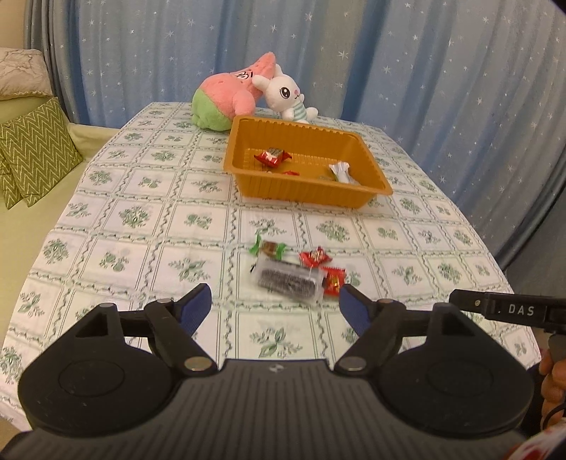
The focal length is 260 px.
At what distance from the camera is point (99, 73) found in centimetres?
87.8

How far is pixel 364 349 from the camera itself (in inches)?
2.62

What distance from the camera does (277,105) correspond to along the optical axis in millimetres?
589

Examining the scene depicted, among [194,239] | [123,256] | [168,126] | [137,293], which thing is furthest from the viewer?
[168,126]

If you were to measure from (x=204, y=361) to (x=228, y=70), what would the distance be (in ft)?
3.42

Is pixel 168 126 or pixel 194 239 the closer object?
pixel 194 239

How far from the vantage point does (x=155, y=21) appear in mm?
706

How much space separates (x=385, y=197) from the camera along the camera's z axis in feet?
1.64

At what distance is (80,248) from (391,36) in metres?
1.01

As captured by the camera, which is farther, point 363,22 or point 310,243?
point 363,22

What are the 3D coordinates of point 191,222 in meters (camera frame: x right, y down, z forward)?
(-0.121, -0.003, 0.368)

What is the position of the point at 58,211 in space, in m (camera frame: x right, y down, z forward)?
(-0.825, -0.050, 0.746)

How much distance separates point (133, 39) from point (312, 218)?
104.2 cm

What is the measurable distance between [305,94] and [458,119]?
23.92 inches

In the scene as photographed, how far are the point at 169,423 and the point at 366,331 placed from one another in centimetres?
6.2

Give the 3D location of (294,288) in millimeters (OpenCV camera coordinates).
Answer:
(21, 74, 296)

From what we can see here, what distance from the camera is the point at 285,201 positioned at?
1.441ft

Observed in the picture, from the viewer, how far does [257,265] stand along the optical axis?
310 mm

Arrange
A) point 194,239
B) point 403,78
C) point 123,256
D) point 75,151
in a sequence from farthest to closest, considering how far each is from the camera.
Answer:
point 75,151 > point 403,78 > point 194,239 > point 123,256

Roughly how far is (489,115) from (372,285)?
91.0 centimetres

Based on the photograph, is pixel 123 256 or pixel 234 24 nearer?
pixel 123 256

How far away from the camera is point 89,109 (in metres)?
1.00

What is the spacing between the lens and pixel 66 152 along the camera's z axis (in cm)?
88.3
